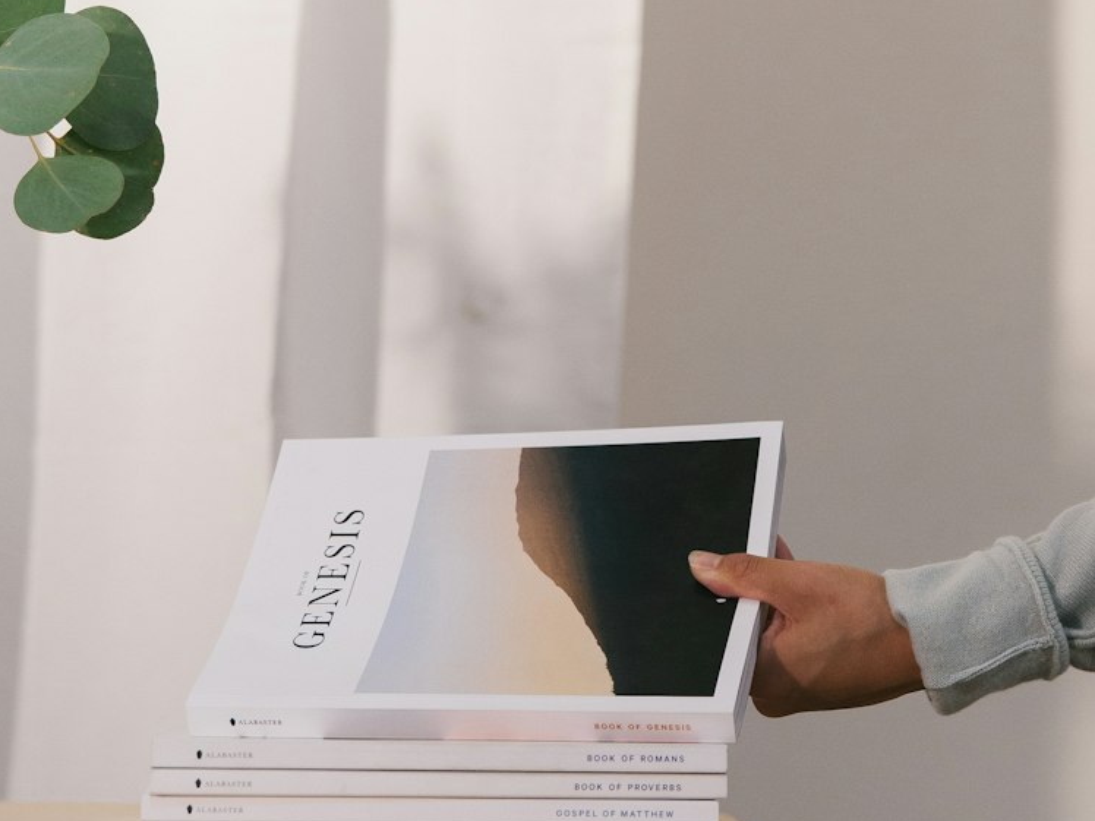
Distance from the top book @ 498,589 to the book spine @ 425,811?
0.11 m
Distance from the point at 458,811 to the point at 524,578?
0.12 m
Distance from the point at 461,641 to the point at 545,555?
0.06 m
What's the depth of the top book @ 498,589 in this frame?
1.22 m
I need to know: is the point at 545,555 over 3 m from the camera? Yes or no?
no
2 m — is the book spine @ 425,811 closer than that to the camera? Yes or no?
yes
How far away from the viewer does the point at 524,578 sit?
1.23 m
